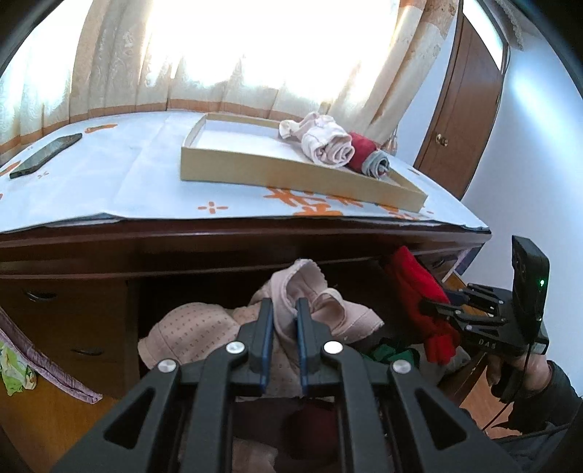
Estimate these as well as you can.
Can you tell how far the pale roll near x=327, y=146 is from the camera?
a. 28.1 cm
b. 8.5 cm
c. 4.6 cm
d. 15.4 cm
a.
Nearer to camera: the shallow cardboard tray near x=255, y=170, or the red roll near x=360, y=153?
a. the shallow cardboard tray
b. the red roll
a.
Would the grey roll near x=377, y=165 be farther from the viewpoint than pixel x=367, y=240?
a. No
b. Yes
b.
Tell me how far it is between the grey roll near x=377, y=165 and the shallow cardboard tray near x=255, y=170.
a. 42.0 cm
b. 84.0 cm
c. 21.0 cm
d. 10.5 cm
c.
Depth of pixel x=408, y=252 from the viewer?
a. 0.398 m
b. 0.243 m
b.
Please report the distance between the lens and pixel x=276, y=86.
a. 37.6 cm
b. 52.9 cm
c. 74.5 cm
b.
